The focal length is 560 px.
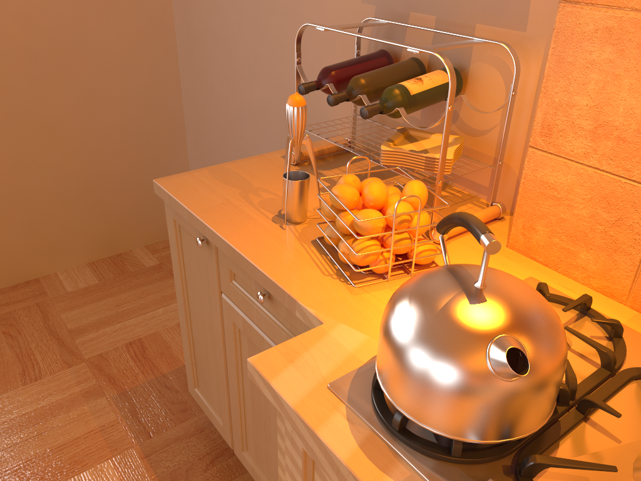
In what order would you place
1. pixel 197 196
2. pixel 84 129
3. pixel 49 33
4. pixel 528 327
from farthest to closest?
pixel 84 129 → pixel 49 33 → pixel 197 196 → pixel 528 327

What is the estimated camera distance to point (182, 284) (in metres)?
1.56

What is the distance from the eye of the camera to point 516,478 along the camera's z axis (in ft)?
2.19

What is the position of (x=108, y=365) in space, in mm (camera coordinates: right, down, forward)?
(-799, 471, 2093)

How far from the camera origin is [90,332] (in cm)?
226

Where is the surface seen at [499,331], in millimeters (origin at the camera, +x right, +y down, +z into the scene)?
(206, 105, 641)

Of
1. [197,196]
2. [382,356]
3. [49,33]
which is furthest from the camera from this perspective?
[49,33]

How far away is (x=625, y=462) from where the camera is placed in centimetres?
69

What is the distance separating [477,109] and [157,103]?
179 cm

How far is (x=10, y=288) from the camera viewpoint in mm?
2514

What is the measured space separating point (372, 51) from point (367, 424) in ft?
3.64

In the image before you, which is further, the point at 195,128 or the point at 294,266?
the point at 195,128

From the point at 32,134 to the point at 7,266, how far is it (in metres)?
0.61

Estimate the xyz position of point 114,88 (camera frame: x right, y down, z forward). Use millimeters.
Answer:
(-912, -671, 2454)

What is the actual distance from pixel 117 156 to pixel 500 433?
7.67 ft

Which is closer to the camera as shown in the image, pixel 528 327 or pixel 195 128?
pixel 528 327

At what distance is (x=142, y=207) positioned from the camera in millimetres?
2772

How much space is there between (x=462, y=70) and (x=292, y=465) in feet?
3.13

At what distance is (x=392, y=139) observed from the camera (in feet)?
4.14

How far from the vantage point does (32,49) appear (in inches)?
86.7

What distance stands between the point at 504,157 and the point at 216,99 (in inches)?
57.5

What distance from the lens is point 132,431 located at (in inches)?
71.7

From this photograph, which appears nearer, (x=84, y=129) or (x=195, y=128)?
(x=84, y=129)
